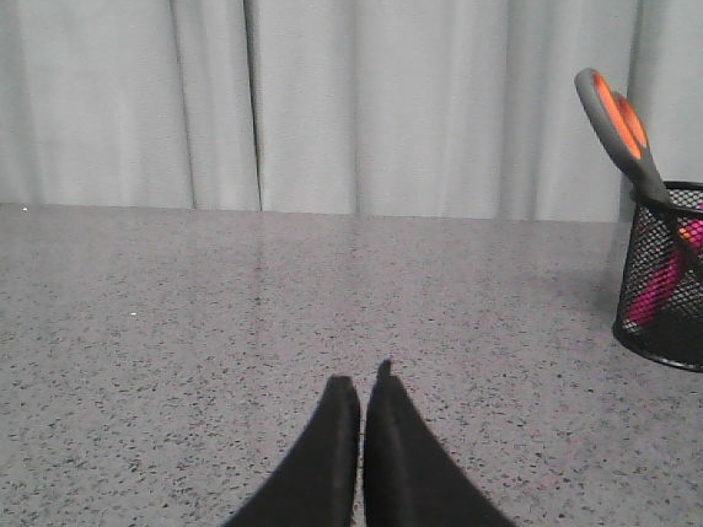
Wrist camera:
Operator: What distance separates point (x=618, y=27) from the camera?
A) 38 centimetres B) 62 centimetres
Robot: B
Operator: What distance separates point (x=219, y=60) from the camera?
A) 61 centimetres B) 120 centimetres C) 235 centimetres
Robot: A
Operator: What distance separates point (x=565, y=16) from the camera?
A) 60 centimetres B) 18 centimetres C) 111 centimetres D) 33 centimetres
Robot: A
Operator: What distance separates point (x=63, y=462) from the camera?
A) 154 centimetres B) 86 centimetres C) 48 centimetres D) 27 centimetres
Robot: D
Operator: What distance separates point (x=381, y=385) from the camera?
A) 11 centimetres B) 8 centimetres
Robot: A
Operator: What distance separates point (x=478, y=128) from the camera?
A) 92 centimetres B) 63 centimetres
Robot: B
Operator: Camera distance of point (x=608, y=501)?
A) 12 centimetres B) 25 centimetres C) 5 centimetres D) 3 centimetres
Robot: B
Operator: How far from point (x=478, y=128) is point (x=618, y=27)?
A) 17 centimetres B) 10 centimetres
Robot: A
